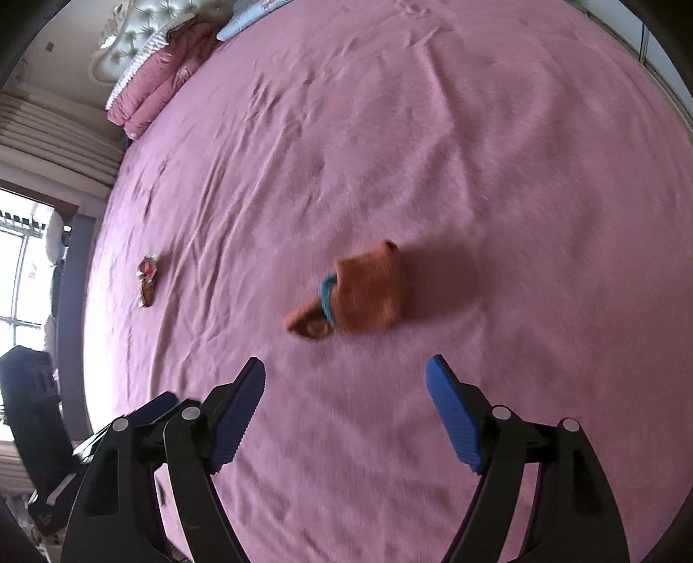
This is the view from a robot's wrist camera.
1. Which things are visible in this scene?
The scene contains a bed with a pink cover, a small brown object with a blue band, a smaller red and brown item, a tufted headboard, a window, curtains and a black gripper.
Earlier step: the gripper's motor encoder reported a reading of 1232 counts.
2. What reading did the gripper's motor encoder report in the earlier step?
The motor encoder reported a reading of 1232 counts.
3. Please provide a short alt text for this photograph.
A two-fingered gripper is positioned above a bed on which a small brown object with a blue band is lying.
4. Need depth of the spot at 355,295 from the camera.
That's 0.153 m.
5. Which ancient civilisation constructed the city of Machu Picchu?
The Inca civilisation
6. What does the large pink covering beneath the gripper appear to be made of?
Woven fabric
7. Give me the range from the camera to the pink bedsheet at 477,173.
I'd estimate 0.162 m.
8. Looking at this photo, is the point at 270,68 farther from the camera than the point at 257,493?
Yes
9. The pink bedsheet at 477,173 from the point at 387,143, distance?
Roughly 0.082 m.
